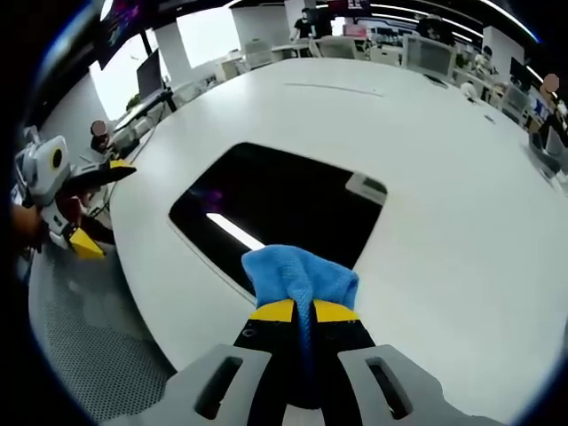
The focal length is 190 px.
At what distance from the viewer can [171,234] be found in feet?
0.636

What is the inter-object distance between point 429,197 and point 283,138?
21.5 cm

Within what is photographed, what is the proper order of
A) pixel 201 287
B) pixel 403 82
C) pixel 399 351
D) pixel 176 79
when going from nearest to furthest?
pixel 399 351
pixel 201 287
pixel 403 82
pixel 176 79

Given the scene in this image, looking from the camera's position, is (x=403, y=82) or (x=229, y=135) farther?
(x=403, y=82)

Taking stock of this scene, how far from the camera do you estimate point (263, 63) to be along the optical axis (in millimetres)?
2594

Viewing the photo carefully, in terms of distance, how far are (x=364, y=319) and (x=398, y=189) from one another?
13.8cm

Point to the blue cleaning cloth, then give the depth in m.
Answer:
(300, 274), 0.119 m

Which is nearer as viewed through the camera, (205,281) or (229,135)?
(205,281)

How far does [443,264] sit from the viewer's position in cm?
12.7

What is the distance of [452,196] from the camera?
165 mm

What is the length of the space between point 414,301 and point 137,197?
435 mm

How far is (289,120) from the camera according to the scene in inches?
11.85

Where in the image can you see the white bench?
(444, 222)

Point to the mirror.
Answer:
[284,213]

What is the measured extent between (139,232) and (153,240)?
5.0 centimetres

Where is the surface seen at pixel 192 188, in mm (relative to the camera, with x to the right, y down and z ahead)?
(-143, -40, 229)

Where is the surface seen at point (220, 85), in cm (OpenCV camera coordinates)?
(-35.5, -62.4, 67.3)

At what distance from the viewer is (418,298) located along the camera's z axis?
0.118 metres

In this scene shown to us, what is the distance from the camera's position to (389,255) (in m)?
0.144

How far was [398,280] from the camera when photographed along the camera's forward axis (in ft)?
0.429
